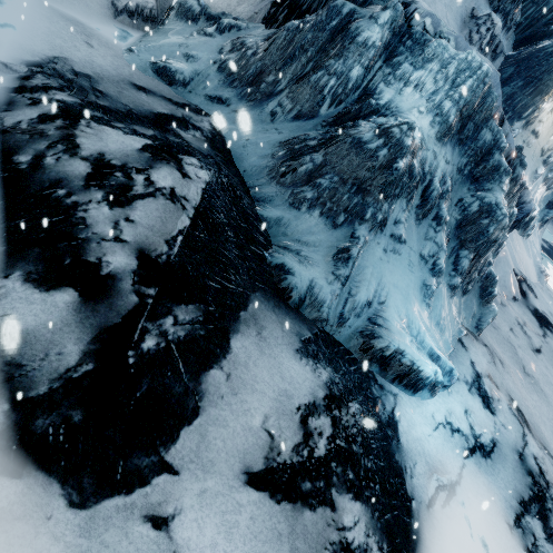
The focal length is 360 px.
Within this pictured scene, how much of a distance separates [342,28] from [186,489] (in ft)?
34.6

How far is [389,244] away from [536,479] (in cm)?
687

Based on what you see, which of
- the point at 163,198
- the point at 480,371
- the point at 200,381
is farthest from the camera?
the point at 480,371

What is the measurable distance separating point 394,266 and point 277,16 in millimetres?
7784

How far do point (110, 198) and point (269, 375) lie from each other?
3.47 m

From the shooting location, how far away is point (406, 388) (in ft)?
25.2

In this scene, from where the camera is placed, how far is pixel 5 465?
3.75 m

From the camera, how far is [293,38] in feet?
30.6

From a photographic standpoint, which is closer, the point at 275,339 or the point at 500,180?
the point at 275,339

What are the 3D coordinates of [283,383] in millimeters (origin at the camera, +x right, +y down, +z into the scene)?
(121, 1638, 5452)

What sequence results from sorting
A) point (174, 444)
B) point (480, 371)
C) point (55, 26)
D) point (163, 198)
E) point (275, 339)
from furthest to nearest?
1. point (480, 371)
2. point (55, 26)
3. point (275, 339)
4. point (163, 198)
5. point (174, 444)

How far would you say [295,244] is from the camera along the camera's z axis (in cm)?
783

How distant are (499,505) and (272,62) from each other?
39.4 feet

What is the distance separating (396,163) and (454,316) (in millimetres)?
5230

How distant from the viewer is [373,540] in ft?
16.1

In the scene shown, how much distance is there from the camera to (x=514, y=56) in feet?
60.7

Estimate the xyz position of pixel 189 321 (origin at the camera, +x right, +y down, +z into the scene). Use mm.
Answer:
(-1186, 621, 5056)

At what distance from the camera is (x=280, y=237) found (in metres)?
7.83

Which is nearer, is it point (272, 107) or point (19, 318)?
point (19, 318)

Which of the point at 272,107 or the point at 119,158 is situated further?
the point at 272,107

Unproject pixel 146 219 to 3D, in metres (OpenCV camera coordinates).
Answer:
(-1.85, -0.81, 5.29)

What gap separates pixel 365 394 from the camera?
6.43 meters

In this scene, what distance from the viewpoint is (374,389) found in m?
6.96
